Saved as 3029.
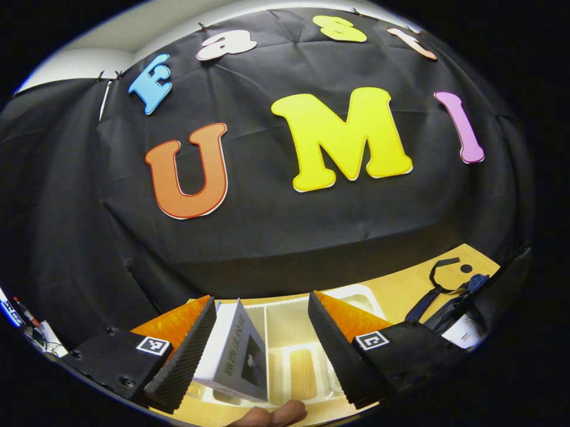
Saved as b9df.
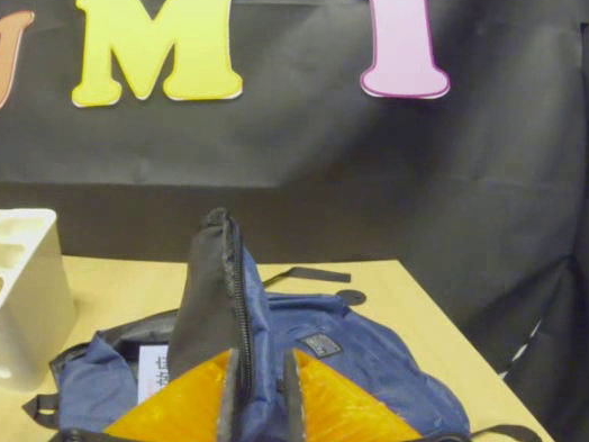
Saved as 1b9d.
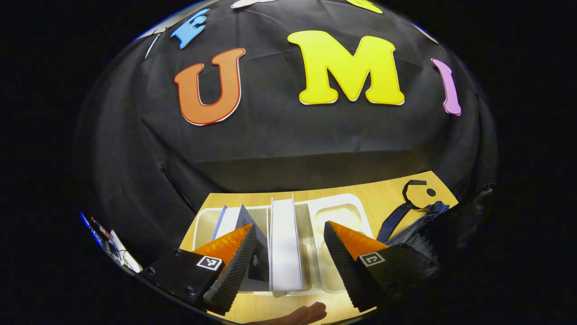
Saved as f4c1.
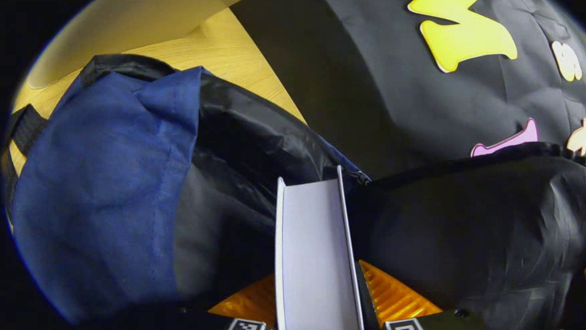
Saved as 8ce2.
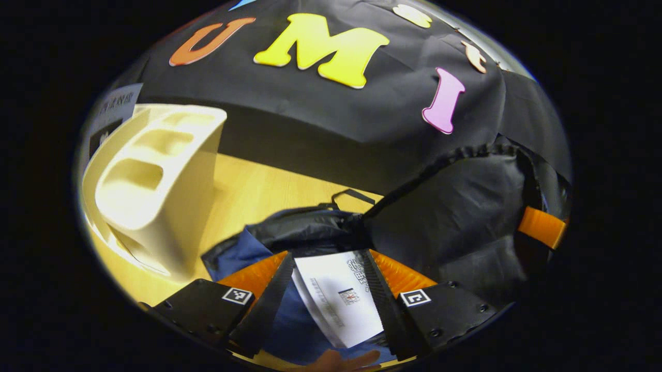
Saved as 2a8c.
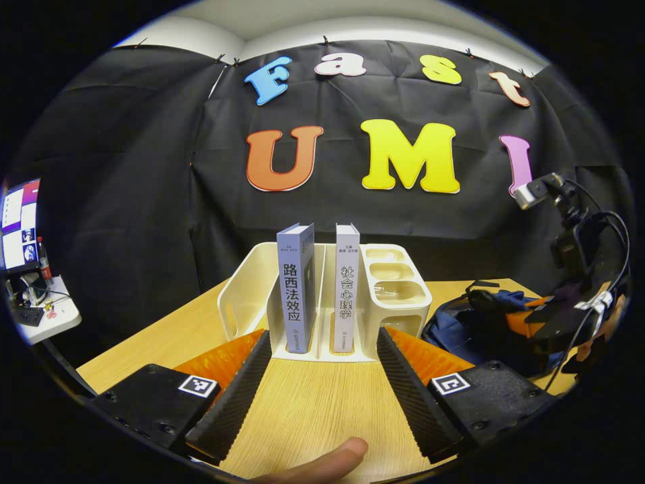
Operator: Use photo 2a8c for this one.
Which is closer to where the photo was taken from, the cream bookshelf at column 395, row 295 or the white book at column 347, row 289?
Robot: the white book
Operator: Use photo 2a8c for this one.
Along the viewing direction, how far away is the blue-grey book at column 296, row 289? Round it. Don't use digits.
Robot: twenty-seven centimetres
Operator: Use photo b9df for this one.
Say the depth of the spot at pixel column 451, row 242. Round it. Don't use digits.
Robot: seventy-one centimetres
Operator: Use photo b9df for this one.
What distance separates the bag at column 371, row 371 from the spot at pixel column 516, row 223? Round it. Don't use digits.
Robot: fifty-one centimetres
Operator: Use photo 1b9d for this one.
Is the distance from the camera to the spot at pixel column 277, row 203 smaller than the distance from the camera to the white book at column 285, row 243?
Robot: nope
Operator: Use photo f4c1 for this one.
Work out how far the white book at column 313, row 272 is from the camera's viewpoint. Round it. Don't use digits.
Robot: nine centimetres
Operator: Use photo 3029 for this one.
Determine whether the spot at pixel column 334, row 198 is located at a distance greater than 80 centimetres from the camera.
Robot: nope
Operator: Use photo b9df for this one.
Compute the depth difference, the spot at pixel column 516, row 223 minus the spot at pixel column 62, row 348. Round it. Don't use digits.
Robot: twenty-five centimetres
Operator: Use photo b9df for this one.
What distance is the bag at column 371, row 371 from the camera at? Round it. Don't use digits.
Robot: thirty-six centimetres
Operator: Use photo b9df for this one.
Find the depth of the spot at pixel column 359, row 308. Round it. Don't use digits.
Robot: fifty-nine centimetres
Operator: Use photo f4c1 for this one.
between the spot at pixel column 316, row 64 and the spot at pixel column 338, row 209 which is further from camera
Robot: the spot at pixel column 316, row 64
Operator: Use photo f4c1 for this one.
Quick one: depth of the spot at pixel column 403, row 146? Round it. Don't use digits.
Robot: forty-five centimetres
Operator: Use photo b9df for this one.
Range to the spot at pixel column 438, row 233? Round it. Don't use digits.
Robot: seventy-two centimetres
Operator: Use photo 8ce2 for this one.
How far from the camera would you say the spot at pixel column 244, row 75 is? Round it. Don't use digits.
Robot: twenty-nine centimetres
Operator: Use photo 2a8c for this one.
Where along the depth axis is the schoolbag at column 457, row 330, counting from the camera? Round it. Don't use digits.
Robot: thirty centimetres
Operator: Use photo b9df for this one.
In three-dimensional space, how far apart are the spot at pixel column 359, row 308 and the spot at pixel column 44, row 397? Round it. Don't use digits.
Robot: forty-nine centimetres
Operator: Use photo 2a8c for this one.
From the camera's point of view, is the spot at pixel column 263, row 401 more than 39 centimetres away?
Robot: nope
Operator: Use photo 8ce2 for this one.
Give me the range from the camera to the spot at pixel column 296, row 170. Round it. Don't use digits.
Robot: fifty-one centimetres
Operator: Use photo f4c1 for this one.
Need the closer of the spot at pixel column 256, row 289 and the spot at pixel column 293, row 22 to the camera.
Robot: the spot at pixel column 256, row 289
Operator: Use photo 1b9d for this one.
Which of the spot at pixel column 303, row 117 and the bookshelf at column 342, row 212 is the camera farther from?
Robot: the spot at pixel column 303, row 117
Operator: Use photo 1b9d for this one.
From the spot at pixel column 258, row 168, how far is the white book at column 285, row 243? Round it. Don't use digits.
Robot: thirty-seven centimetres
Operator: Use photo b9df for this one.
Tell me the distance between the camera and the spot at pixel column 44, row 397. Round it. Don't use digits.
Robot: thirty centimetres
